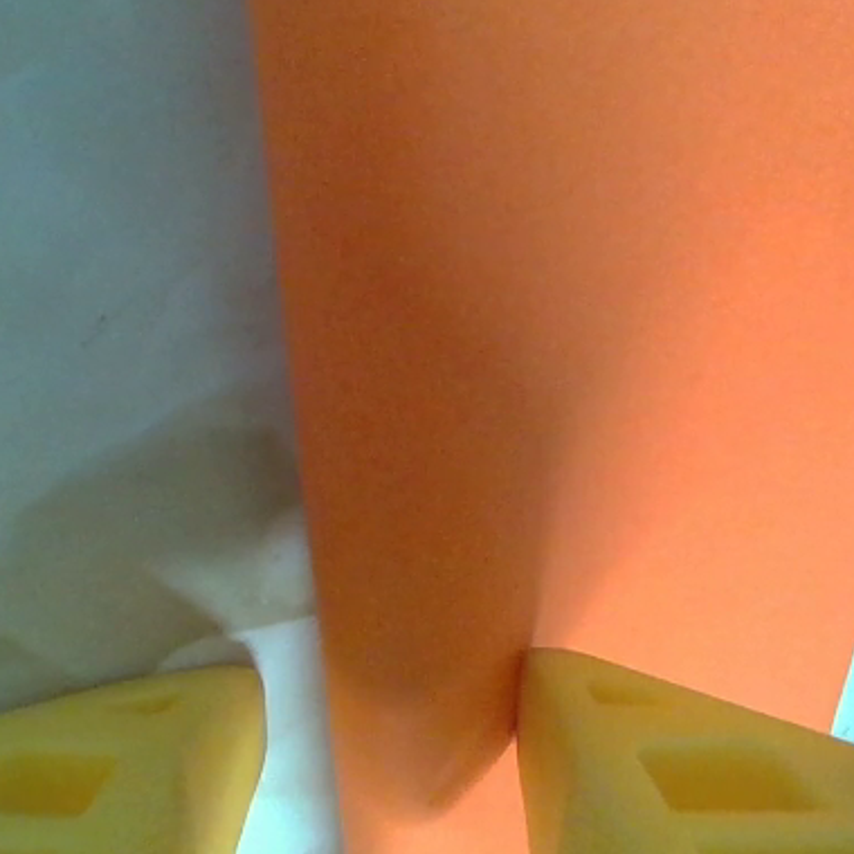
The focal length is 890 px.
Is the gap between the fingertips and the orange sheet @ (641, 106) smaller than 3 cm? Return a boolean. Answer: False
